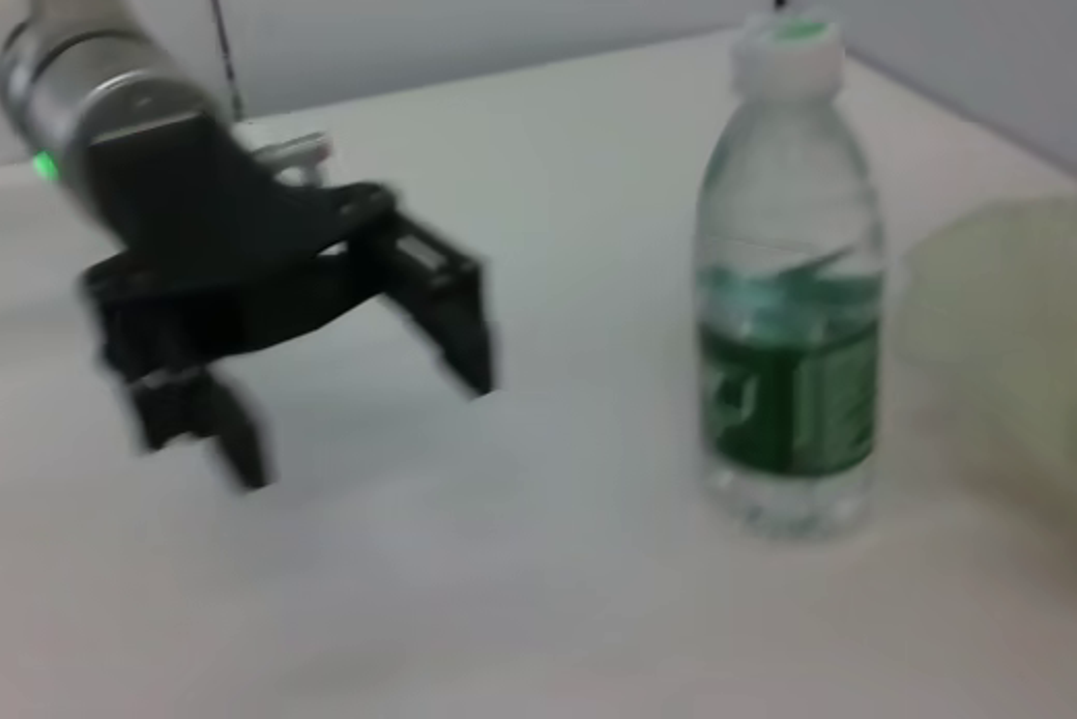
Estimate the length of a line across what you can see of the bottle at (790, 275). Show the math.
True span ≈ 5.6 cm
Edge pixels: (696, 275), (881, 275)
Span in the image = 881 - 696 = 185 px
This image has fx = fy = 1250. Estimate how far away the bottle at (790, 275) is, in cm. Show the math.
Depth = focal length × true span / span in the image = 1250 × 5.6 / 185 = 37.8 cm
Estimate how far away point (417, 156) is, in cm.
76.8
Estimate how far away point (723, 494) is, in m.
0.441
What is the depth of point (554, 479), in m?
0.476
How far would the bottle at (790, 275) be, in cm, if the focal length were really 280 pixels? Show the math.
Depth = focal length × true span / span in the image = 280 × 5.6 / 185 = 8.5 cm
